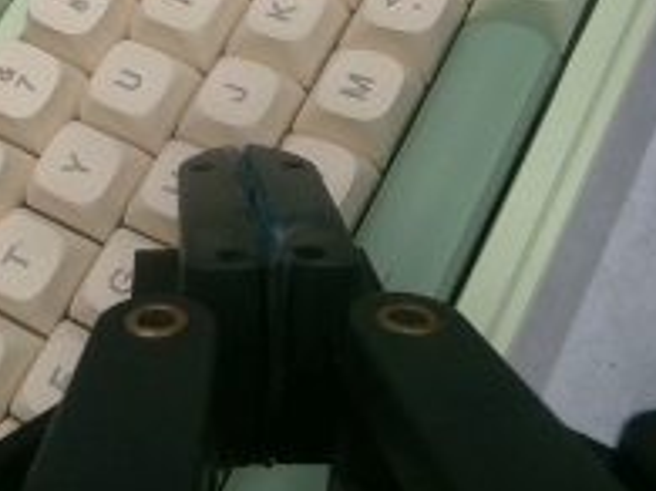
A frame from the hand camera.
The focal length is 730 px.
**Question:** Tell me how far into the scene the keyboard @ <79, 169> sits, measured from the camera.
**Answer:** Approximately 14.5 centimeters.

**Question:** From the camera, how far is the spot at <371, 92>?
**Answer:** Approximately 14.8 centimeters.

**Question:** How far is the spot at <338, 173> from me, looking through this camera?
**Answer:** Approximately 14.4 centimeters.

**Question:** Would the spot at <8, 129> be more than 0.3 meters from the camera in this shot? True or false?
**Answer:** False.

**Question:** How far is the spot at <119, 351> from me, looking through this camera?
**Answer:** Approximately 7.0 centimeters.

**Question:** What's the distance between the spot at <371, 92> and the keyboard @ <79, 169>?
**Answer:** Approximately 6.1 centimeters.

